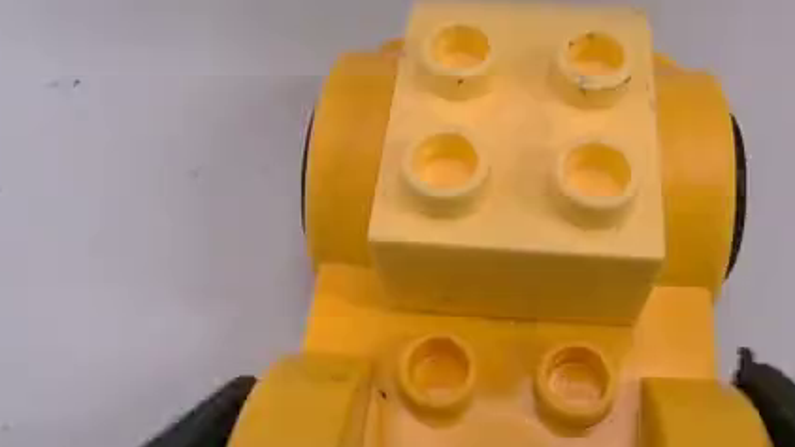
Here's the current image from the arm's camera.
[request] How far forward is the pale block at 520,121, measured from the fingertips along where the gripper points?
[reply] 0.9 centimetres
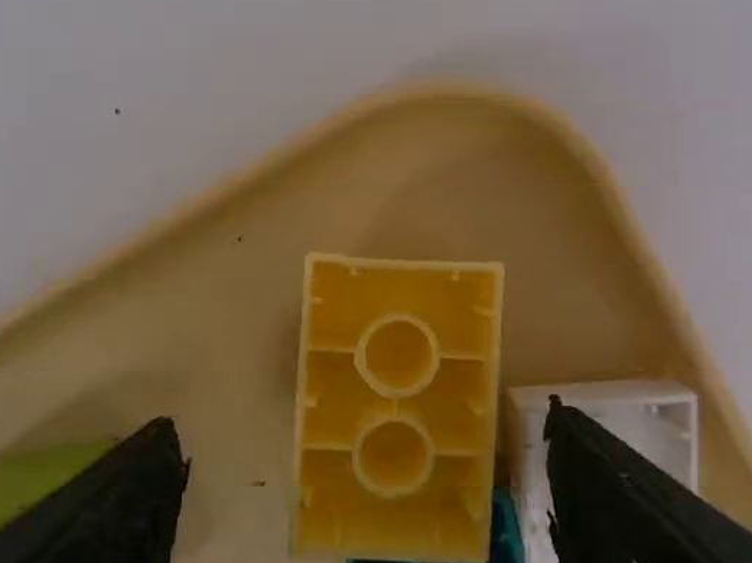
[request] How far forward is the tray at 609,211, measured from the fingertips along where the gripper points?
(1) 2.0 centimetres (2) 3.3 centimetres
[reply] (2)
